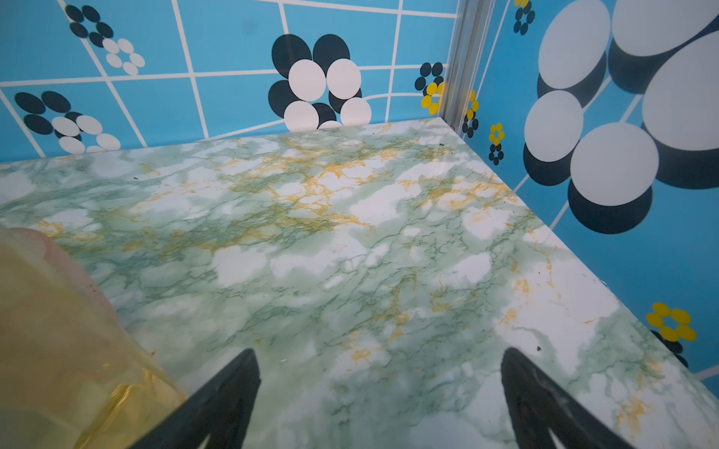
1. What's the distance to point 200,195 from the camera position in millimetres?
Around 282 mm.
2. Is point 640,150 nearer the camera than point 507,347, or is it the reverse?
Point 507,347, by the look of it.
3. am i right that point 507,59 is further from camera than point 357,319
Yes
4. Say which is nearer to the lens: point 146,424 or point 136,164.
I'd say point 146,424.
5. What distance separates point 640,150 from point 507,347 in millimetres?
Somewhere around 224 mm.
